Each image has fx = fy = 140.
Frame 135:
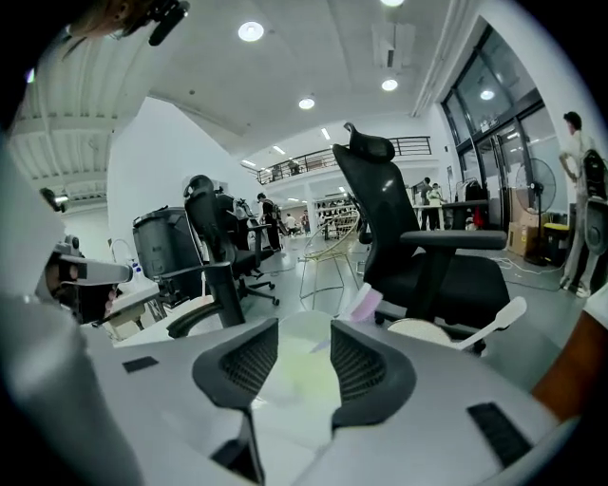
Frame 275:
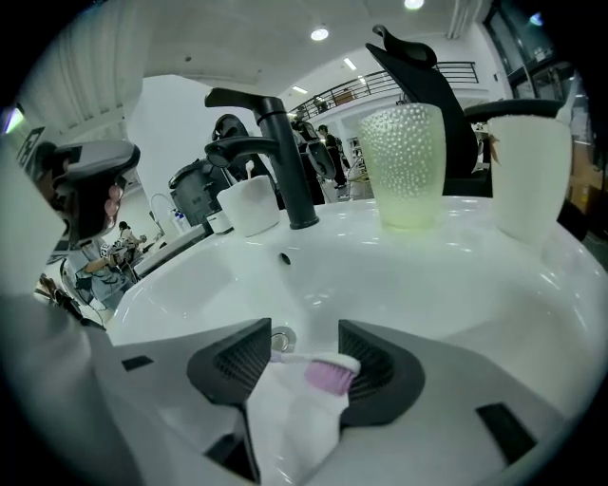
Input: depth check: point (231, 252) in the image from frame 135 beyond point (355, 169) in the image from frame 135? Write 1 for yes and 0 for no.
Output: 1
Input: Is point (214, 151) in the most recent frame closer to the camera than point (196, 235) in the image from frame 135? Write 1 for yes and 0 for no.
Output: 1
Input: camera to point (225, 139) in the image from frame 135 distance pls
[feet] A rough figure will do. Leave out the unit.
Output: 15
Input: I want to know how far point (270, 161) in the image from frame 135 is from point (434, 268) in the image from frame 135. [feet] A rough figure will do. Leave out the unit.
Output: 24
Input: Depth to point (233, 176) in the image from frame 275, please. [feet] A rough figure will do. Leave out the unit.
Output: 3
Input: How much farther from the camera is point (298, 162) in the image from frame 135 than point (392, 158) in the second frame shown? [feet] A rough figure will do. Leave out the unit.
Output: 18
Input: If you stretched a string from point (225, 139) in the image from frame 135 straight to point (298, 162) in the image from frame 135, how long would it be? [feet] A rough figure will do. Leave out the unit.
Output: 11
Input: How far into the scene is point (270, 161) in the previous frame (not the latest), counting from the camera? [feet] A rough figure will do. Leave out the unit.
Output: 20
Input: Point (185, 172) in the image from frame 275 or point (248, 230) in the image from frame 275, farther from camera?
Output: point (185, 172) in the image from frame 275
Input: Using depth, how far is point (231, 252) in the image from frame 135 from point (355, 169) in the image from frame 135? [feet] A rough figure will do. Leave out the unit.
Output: 3
